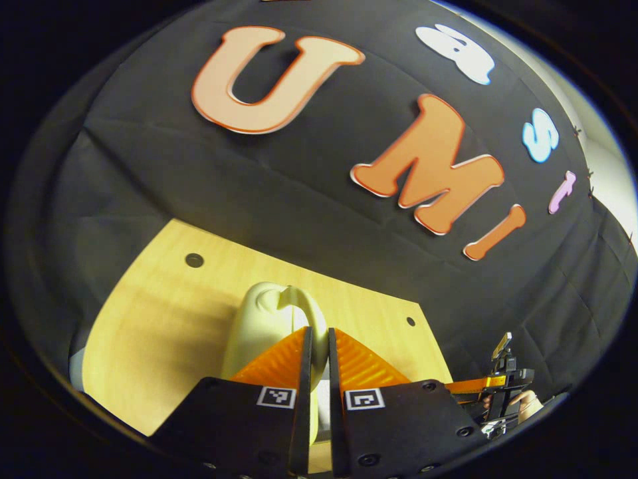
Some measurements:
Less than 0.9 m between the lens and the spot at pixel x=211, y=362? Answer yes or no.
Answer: Yes.
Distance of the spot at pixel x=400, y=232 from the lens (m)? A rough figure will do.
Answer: Roughly 0.60 m.
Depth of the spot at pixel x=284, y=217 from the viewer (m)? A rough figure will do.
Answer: Estimated at 0.58 m.
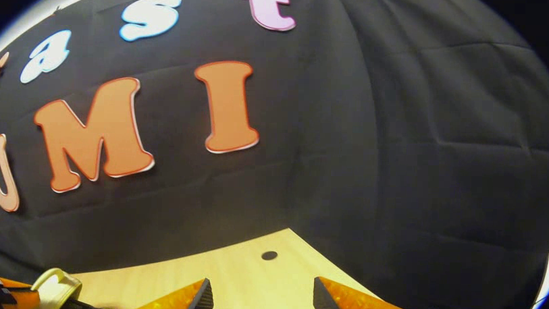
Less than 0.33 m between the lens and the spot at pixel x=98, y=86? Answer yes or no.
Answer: No.
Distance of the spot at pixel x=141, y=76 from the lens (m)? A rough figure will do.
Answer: Roughly 0.51 m.
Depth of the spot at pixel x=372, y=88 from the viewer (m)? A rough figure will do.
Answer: Estimated at 0.78 m.
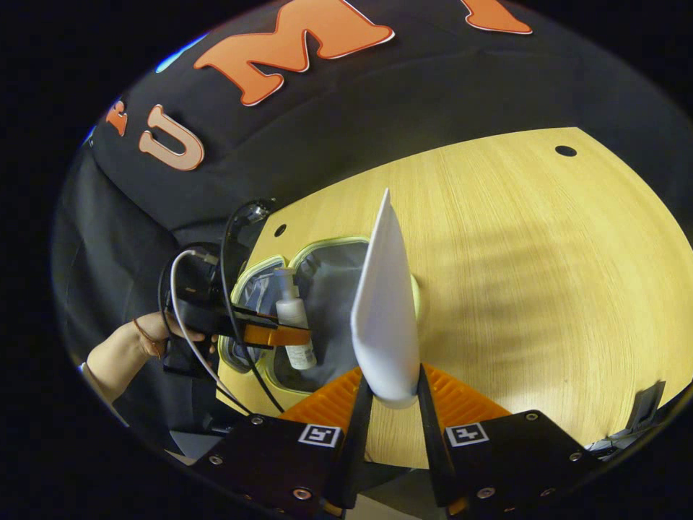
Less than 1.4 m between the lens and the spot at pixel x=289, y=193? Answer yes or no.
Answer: Yes.
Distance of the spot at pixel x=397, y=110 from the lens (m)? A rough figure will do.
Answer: Roughly 0.44 m.
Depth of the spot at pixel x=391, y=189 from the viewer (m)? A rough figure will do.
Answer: Estimated at 0.56 m.
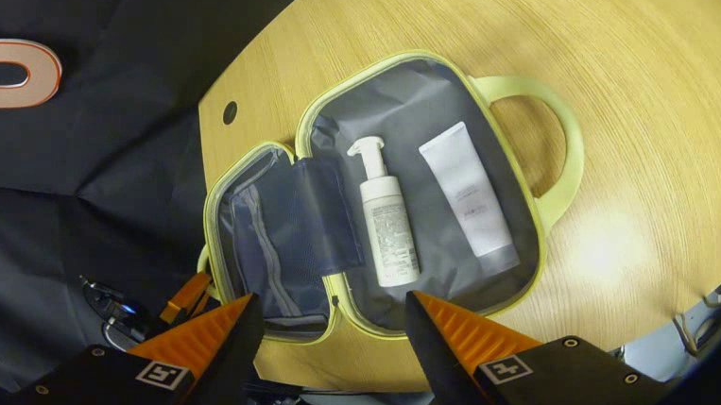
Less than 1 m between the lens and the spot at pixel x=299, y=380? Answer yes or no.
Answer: Yes.
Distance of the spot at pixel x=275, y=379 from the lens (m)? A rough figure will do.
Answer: Roughly 0.50 m.
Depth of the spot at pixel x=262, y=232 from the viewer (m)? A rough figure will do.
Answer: Estimated at 0.48 m.
